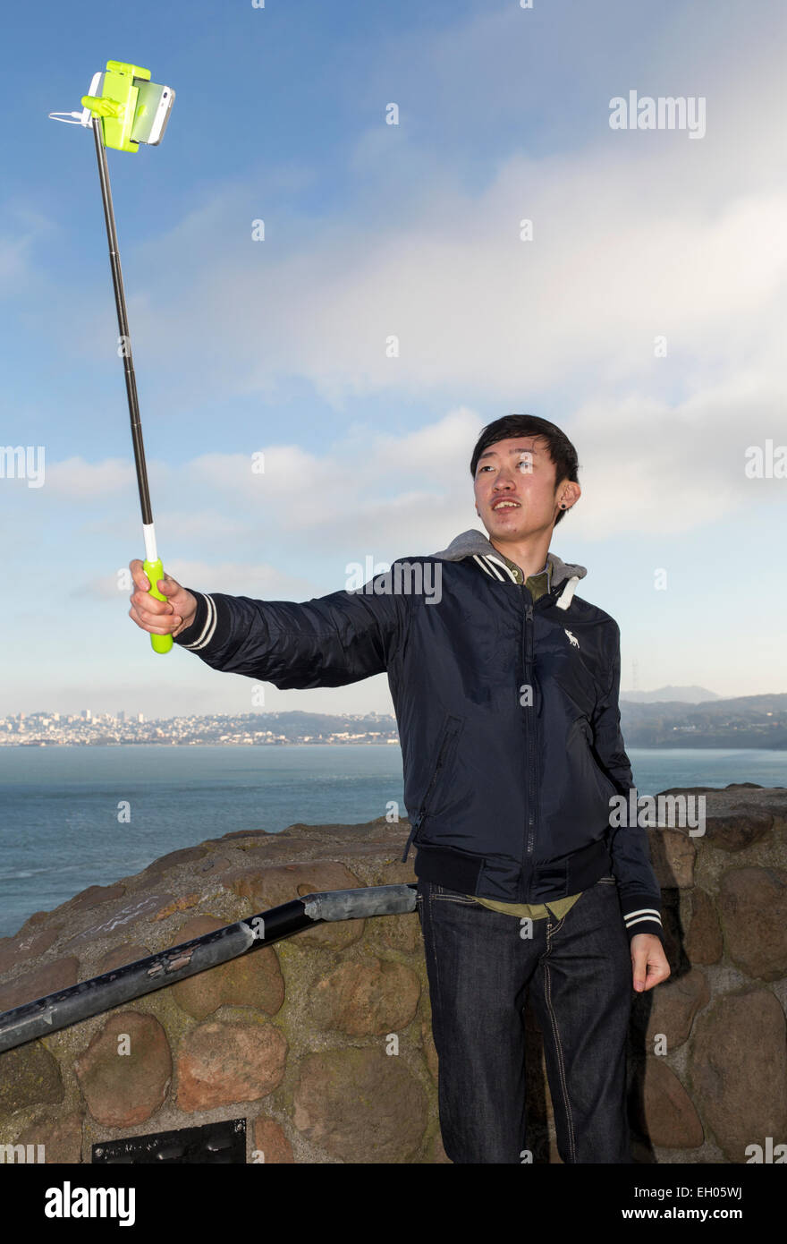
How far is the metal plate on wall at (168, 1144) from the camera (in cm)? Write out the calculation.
Edge pixels: (92, 1146), (246, 1146)
Actual size ≈ 34.9 cm
Apparent size = 246 − 92 = 154 px
Focal length ≈ 810 px
Distance = focal length × actual size / apparent size = 810 × 34.9 / 154 = 183.6 cm
